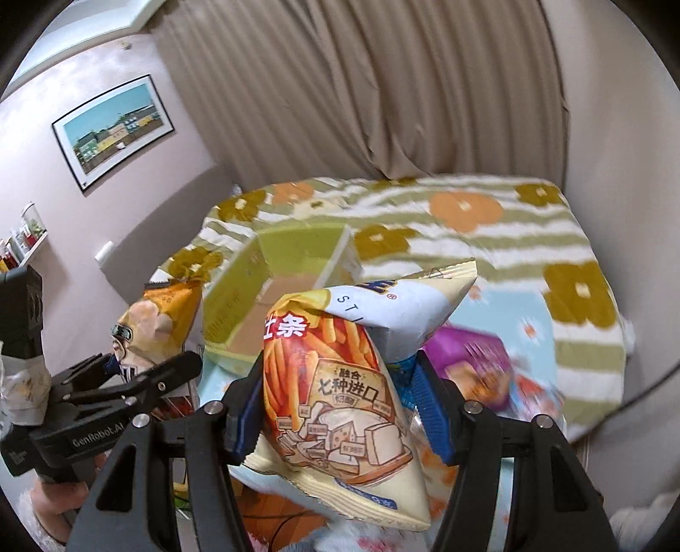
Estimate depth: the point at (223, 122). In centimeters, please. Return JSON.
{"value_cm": 113.8}
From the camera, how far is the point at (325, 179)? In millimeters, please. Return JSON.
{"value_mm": 1271}
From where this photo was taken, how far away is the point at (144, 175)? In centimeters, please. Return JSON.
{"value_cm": 96.9}
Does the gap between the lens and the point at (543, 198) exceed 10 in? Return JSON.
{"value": true}
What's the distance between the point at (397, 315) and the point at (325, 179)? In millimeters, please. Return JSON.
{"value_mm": 1310}
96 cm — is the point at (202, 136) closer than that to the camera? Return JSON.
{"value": false}
